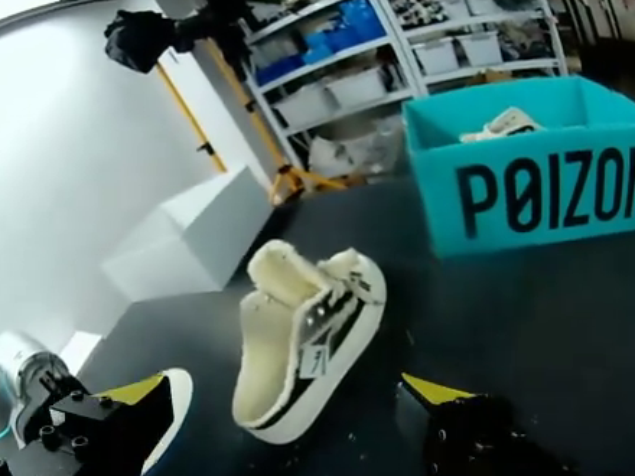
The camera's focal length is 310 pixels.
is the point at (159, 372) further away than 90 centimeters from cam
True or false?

False

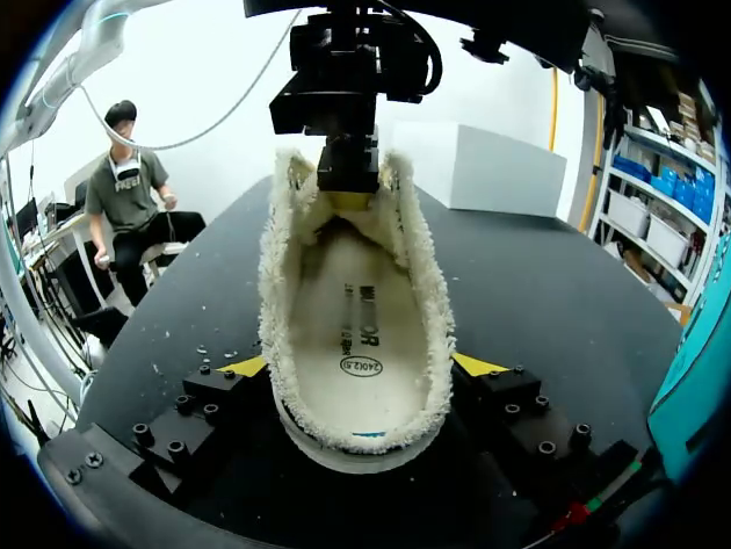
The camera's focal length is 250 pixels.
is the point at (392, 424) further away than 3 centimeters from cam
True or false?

True

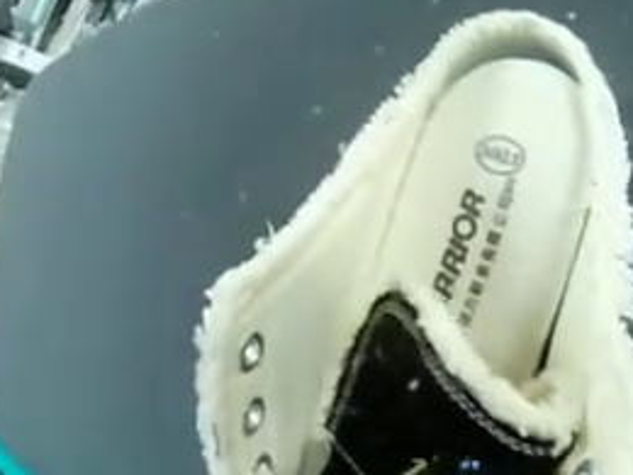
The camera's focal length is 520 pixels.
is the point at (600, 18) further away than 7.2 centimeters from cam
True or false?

True

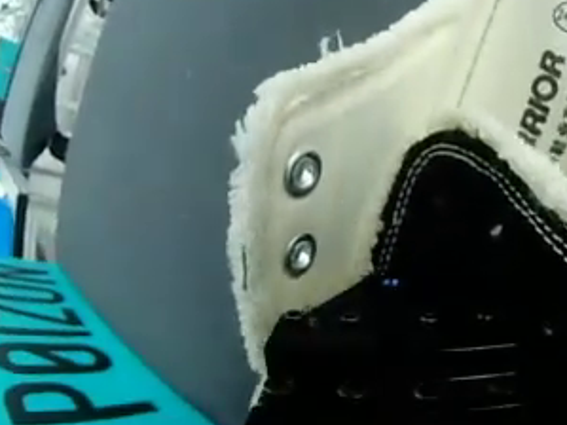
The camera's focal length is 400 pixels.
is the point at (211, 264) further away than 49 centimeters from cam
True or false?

False

